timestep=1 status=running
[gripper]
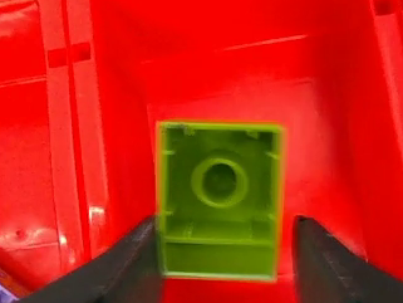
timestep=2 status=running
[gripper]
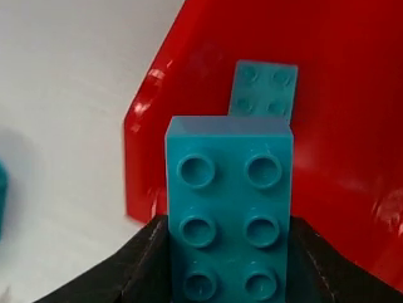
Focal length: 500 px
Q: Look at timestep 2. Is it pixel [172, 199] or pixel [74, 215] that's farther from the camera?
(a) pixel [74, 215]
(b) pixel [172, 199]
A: (a) pixel [74, 215]
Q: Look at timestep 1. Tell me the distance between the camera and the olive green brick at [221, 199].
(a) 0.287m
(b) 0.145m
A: (b) 0.145m
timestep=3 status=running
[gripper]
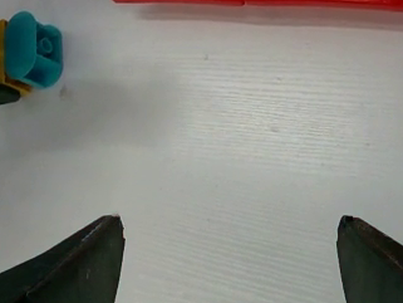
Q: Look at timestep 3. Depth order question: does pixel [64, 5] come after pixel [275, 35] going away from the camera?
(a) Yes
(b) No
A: (a) Yes
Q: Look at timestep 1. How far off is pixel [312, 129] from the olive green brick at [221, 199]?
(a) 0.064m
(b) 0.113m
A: (b) 0.113m
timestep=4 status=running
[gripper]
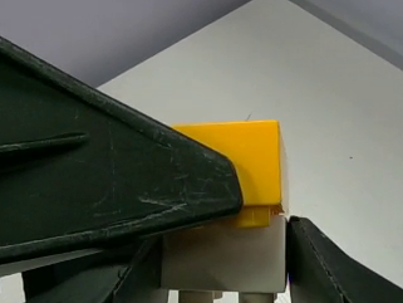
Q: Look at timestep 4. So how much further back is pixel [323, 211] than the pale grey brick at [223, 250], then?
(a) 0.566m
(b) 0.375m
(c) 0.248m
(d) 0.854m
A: (b) 0.375m
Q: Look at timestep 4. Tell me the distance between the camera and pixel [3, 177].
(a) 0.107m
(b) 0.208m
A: (a) 0.107m
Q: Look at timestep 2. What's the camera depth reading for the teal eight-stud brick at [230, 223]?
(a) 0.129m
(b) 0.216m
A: (a) 0.129m
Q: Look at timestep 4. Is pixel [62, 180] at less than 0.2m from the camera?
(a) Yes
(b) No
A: (a) Yes
